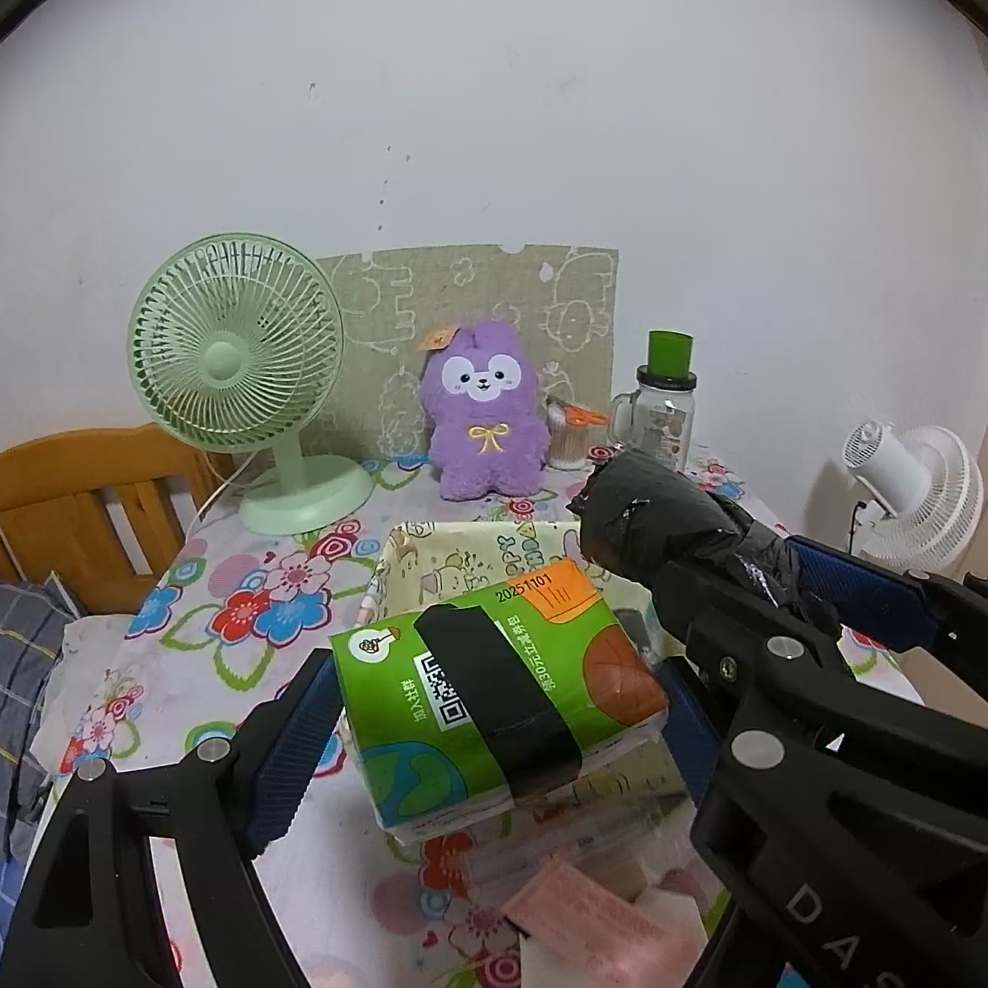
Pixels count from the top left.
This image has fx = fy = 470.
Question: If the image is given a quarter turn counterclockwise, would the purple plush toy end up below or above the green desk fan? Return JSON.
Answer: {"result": "above"}

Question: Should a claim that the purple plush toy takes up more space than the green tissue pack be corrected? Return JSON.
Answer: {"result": "no"}

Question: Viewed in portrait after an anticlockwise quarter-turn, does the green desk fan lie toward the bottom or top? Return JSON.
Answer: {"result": "bottom"}

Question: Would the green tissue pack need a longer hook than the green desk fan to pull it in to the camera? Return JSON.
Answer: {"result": "no"}

